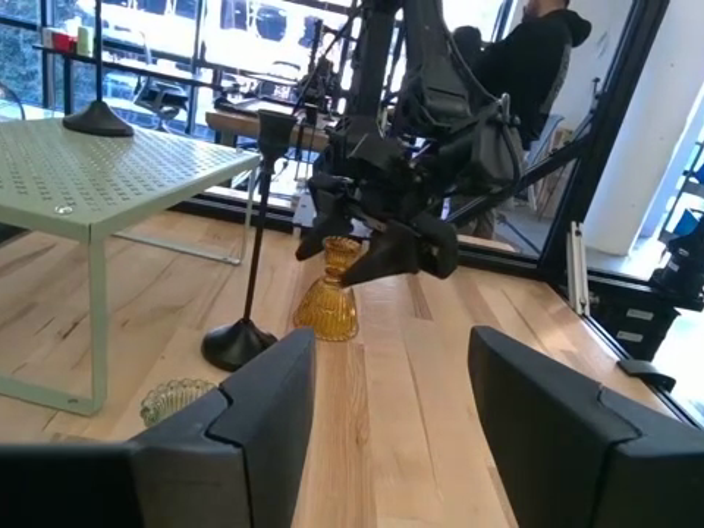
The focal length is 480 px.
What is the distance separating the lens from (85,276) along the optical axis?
1.692ft

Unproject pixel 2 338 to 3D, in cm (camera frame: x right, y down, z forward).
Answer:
(-29.2, 6.2, 39.3)

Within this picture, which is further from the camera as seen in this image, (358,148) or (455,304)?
(455,304)

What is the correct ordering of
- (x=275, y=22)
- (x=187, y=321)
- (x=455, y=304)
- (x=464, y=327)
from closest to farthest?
(x=187, y=321) → (x=464, y=327) → (x=455, y=304) → (x=275, y=22)

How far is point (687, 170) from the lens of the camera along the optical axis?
3.458 metres

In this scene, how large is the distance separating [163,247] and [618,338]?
801mm

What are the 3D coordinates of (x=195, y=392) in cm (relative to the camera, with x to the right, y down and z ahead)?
(-8.0, 6.5, 24.1)

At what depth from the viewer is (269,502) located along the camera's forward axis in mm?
69

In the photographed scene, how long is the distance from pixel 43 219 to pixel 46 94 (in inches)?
161.55

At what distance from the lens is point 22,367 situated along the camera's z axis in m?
0.366

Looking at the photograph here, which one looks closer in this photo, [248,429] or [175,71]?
[248,429]

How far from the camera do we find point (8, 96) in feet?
10.963

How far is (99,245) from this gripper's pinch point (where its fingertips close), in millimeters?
242

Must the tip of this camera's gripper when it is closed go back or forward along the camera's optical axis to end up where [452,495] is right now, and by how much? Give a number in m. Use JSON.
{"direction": "forward", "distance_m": 0.226}

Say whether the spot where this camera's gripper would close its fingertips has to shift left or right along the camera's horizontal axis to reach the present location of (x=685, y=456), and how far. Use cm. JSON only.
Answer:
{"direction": "right", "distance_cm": 2.3}

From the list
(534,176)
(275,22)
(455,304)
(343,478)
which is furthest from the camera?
(275,22)

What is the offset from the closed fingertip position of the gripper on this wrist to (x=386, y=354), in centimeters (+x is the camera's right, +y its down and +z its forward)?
(2.6, 7.4, 38.9)

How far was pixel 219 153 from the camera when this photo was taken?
53.8 cm

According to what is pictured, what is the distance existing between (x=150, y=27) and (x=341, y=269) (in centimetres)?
352.3

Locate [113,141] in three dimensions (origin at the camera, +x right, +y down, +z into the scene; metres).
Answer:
(-0.246, -0.126, 0.489)

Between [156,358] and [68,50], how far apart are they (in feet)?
12.799

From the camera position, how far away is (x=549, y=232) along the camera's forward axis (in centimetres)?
82.2

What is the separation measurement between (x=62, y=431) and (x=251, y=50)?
3.362 metres

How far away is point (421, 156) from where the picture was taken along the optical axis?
47.9cm

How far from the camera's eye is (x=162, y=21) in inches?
128.51

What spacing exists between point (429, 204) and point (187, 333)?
27.1cm

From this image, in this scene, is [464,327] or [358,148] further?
[464,327]
